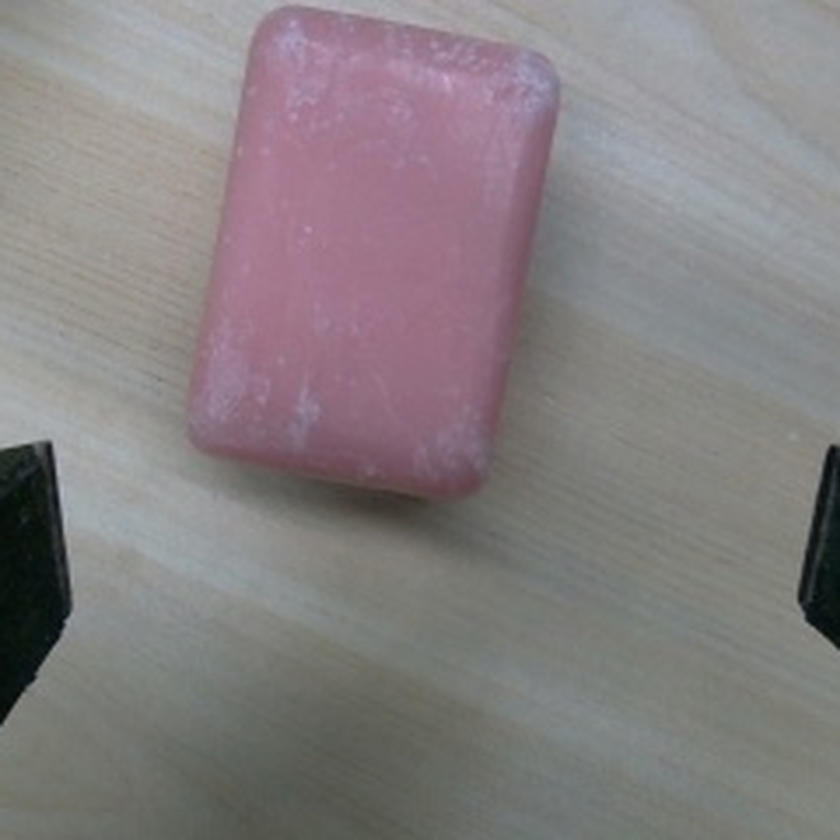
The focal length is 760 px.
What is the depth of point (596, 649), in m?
0.157
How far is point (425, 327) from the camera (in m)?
0.124
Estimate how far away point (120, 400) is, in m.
0.155
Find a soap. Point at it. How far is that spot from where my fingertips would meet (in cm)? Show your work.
Where the fingertips would meet: at (426, 463), depth ~ 11.2 cm
Soap: at (379, 246), depth ~ 12.3 cm
Ahead = object depth - fingertip depth = 12.3 - 11.2 = 1.1 cm
Right of the fingertips ~ -0.7 cm
Down from the fingertips ~ -3.5 cm
Total distance = sqrt(ahead**2 + right**2 + down**2) = sqrt(1.1**2 + (-0.7)**2 + (-3.5)**2) = 3.7 cm
